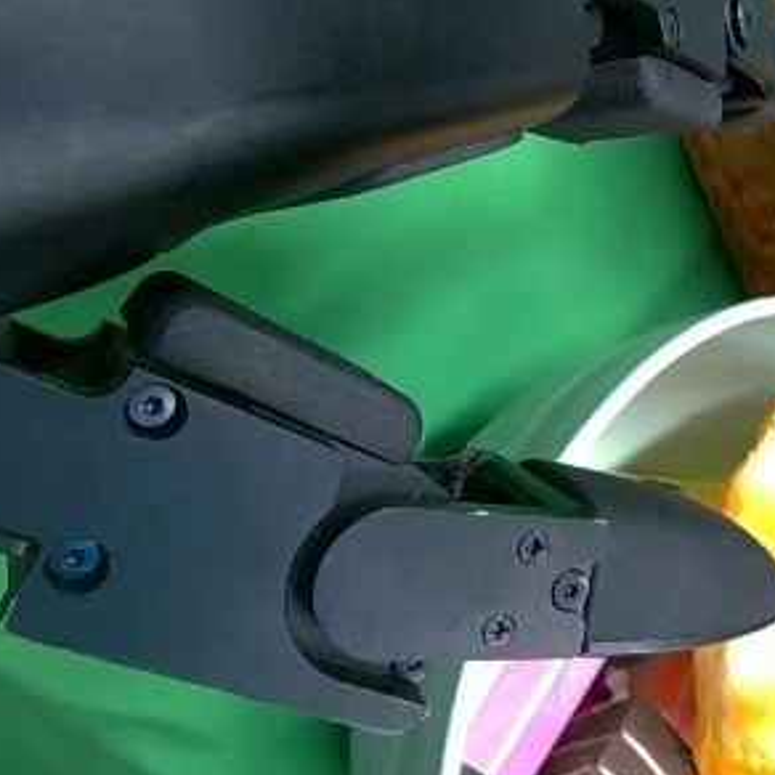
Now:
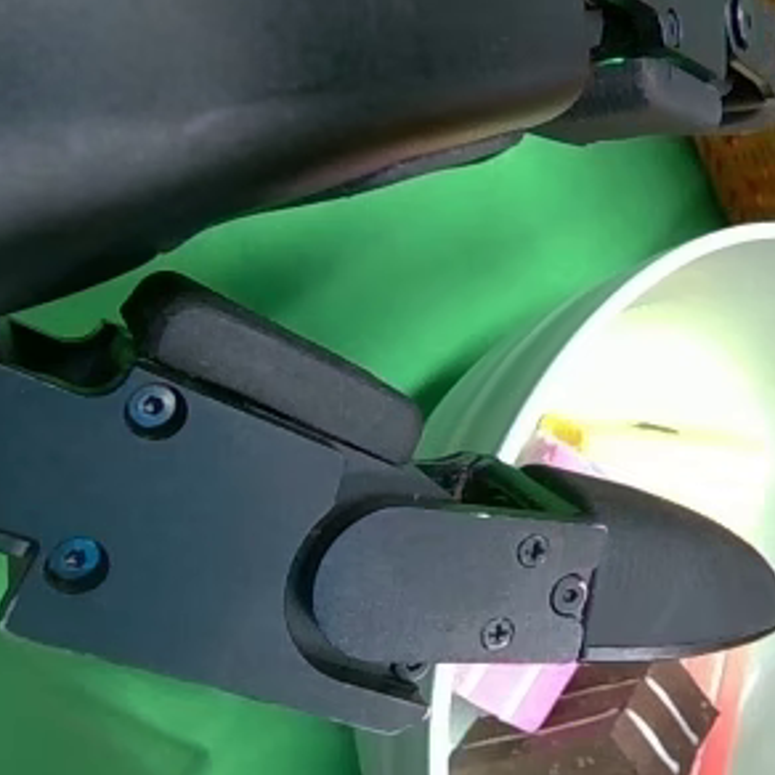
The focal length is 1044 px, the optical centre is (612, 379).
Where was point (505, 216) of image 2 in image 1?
[516, 266]
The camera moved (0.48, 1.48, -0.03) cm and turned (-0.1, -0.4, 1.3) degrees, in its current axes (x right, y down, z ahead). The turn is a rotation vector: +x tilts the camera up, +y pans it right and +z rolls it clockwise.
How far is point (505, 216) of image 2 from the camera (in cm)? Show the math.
In image 1: (516, 266)
Lens distortion: small
Corrected for the turn = (516, 266) rotated by (0.1, 0.4, -1.3) degrees = (521, 266)
Parallax in y = 266 - 216 = 50 px
Pixels from centre = 266 - 379 = -113 px
Depth = (focal length * move down - pixels from centre * move ahead) / parallax = (1044 * 1.48 - (-113) * (-0.03)) / 50 = (1545.12 - 3.39) / 50 = 1541.73 / 50 = 30.8 cm
